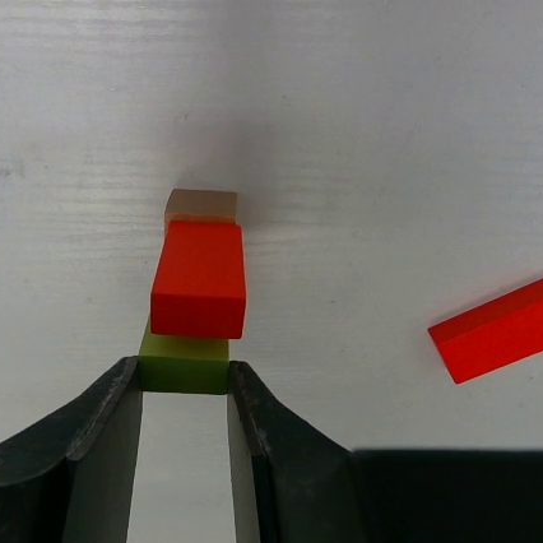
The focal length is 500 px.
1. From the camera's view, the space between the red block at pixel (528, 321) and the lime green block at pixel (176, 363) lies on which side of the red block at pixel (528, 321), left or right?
left
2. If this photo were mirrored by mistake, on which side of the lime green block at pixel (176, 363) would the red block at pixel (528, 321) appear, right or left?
left
